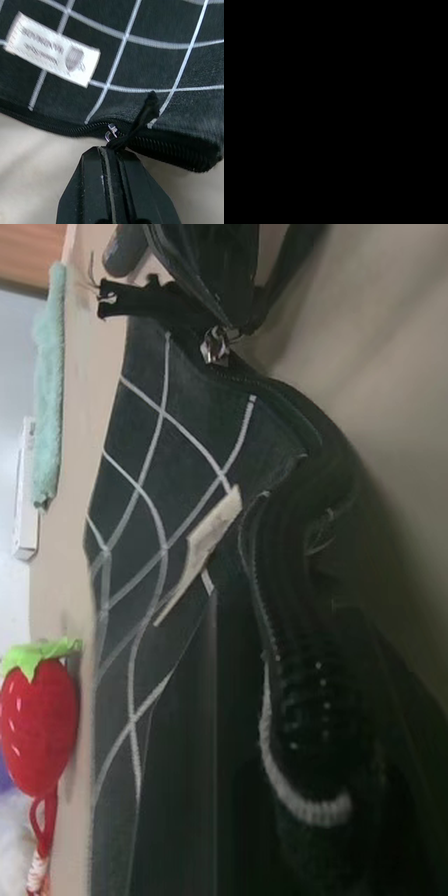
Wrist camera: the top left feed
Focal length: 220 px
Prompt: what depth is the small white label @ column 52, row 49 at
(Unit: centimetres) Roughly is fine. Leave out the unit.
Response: 12

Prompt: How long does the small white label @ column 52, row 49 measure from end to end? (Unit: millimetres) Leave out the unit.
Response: 52

